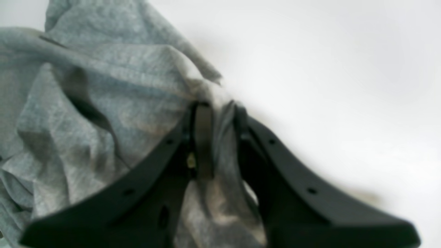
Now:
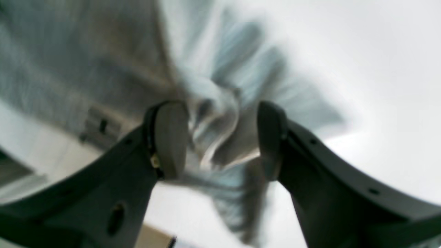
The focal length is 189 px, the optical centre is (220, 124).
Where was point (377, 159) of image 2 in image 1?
out of view
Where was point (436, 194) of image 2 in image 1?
out of view
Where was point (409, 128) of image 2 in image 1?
out of view
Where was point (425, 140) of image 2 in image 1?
out of view
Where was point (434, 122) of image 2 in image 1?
out of view
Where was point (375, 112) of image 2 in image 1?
out of view
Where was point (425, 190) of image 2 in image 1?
out of view
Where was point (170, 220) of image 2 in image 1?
out of view
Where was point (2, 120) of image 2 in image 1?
out of view
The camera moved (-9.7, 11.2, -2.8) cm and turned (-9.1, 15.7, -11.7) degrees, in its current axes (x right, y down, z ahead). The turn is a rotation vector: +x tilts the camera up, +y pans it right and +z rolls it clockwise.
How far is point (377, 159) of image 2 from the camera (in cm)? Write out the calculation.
Same point in image 1: out of view, so can't triangulate
Estimated depth: about 16.7 cm
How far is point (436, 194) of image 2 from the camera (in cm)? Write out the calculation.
Same point in image 1: out of view, so can't triangulate
Estimated depth: about 16.8 cm
